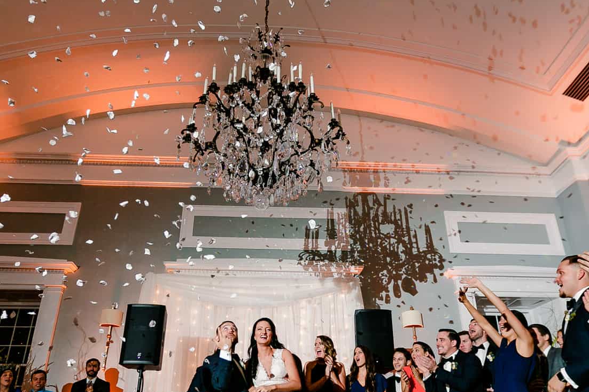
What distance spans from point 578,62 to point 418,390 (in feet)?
14.2

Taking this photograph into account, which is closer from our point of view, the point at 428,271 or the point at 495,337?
the point at 495,337

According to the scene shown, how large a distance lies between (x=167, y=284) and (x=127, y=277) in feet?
1.86

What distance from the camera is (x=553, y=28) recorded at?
5494 millimetres

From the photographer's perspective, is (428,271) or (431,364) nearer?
(431,364)

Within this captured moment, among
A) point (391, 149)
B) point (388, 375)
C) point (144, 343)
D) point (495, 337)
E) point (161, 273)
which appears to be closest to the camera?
point (495, 337)

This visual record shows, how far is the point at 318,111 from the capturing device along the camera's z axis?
23.2 ft

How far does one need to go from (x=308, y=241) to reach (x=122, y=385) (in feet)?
9.45

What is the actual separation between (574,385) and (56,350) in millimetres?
5368

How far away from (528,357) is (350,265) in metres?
3.60

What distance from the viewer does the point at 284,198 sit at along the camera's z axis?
5.07 meters

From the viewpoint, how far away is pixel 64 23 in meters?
5.72

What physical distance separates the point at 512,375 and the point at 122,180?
18.5 ft

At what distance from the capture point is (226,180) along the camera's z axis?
4.90 meters

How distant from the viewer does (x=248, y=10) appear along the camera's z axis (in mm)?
5800

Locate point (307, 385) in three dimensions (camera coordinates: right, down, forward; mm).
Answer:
(97, 1498, 3580)

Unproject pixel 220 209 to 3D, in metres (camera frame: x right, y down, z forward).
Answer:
(-1.02, 0.21, 6.51)

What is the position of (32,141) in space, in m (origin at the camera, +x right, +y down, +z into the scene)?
(-3.77, -0.75, 6.95)

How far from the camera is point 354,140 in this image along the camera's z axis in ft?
23.3

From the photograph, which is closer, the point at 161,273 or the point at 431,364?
the point at 431,364

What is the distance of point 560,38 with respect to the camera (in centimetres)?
555

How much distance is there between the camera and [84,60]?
6.21m

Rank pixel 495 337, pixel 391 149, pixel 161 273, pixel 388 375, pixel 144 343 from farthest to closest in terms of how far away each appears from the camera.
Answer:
1. pixel 391 149
2. pixel 161 273
3. pixel 144 343
4. pixel 388 375
5. pixel 495 337
